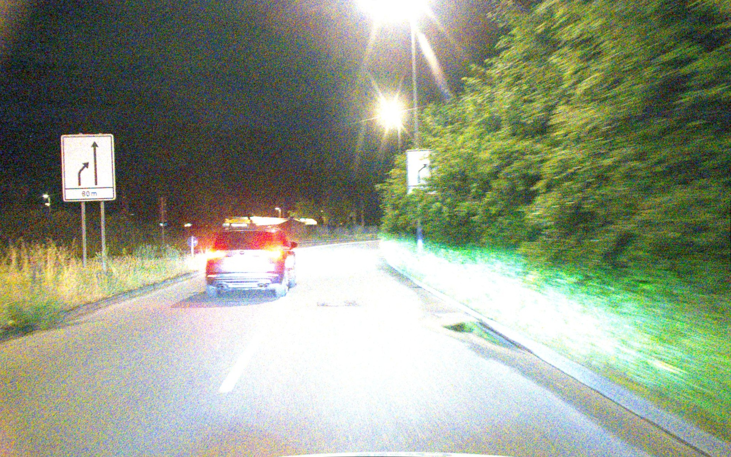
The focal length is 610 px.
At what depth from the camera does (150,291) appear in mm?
15649

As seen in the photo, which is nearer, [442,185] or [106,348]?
[106,348]

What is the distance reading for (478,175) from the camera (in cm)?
1589

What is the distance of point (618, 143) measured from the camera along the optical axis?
29.3ft

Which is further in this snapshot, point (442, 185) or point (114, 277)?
point (442, 185)

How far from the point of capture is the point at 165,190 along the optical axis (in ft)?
168

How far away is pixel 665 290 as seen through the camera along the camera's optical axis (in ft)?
27.7

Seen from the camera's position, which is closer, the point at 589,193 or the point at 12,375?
the point at 12,375

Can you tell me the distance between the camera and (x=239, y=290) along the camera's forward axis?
12981 mm

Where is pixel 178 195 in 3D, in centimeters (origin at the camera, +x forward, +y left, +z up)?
(5178, 1622, 232)

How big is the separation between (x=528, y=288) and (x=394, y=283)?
6745 millimetres

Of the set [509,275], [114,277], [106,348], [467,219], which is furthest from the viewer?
[467,219]

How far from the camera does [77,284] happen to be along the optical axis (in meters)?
12.5

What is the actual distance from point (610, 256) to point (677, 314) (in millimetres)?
2512

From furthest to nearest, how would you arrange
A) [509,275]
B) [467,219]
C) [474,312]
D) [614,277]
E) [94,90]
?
[94,90]
[467,219]
[509,275]
[474,312]
[614,277]

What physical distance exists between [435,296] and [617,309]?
622cm

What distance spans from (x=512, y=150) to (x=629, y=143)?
13.3ft

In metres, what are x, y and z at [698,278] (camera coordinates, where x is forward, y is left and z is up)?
(7.78, -4.13, -0.64)

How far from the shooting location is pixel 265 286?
1318 cm

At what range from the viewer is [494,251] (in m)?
15.6

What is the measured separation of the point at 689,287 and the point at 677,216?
1125 millimetres

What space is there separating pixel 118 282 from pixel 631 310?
10659 millimetres

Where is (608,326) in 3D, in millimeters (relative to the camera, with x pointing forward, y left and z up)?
(6932, -2671, -1092)
